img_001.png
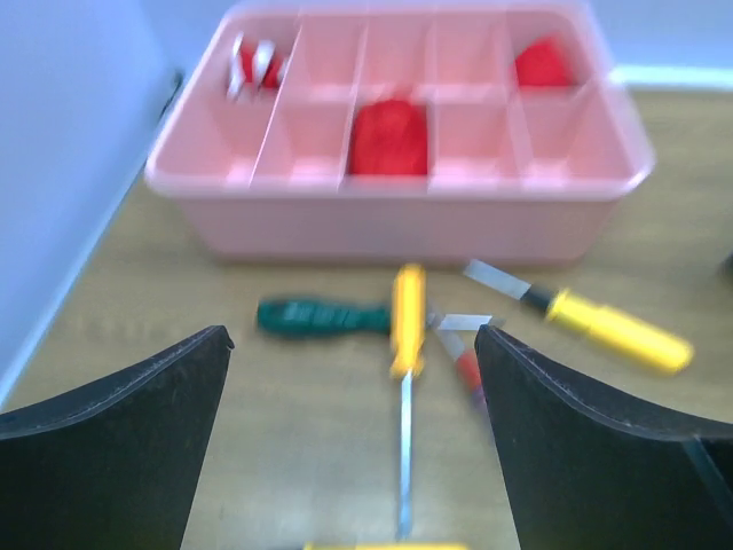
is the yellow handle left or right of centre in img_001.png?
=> right
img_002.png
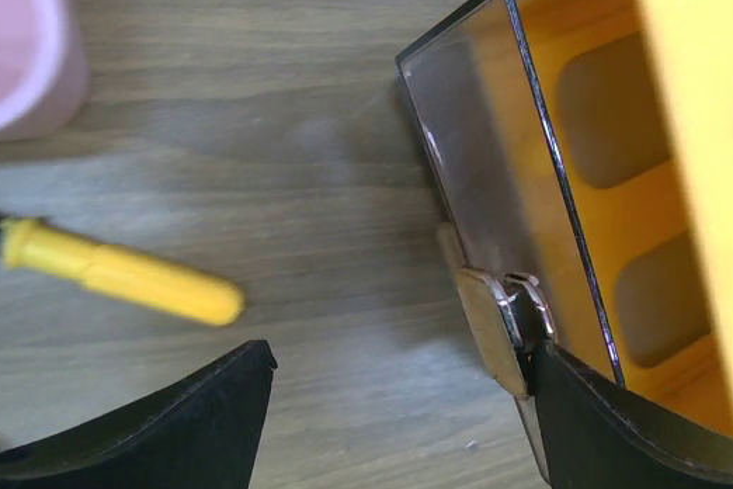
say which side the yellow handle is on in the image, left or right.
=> left
